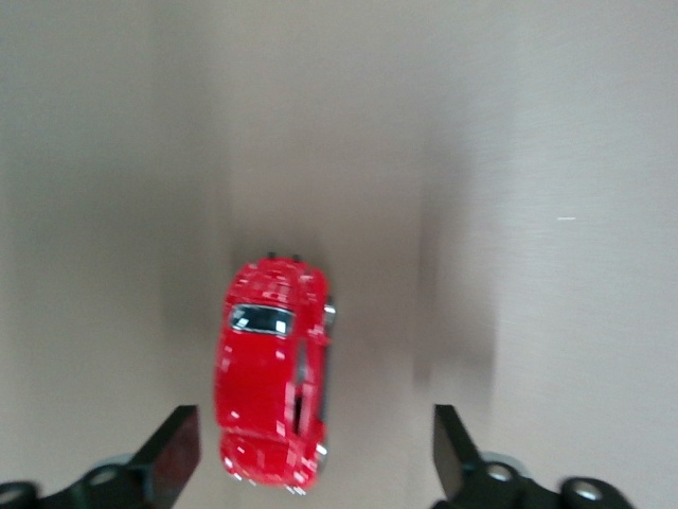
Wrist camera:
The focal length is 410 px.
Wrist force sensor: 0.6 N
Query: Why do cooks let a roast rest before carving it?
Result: Resting lets the juices settle so that less of them runs out when the meat is cut.
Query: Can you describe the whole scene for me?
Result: A shiny red toy car with a rounded body rests on a smooth, mostly bare grey surface with soft shadows and reflections. Two dark gripper fingers reach in from the lower left and lower right. Nothing else stands out apart from a tiny pale mark on the right side.
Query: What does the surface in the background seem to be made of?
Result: Possibly smooth, brushed metal
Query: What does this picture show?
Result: A small red toy car sits on a plain greyish surface, with two dark gripper fingers at the bottom edge of the view.
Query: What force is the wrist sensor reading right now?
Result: The wrist force sensor reads 0.6 N.
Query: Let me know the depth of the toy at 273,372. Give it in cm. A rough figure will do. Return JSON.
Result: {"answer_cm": 15}
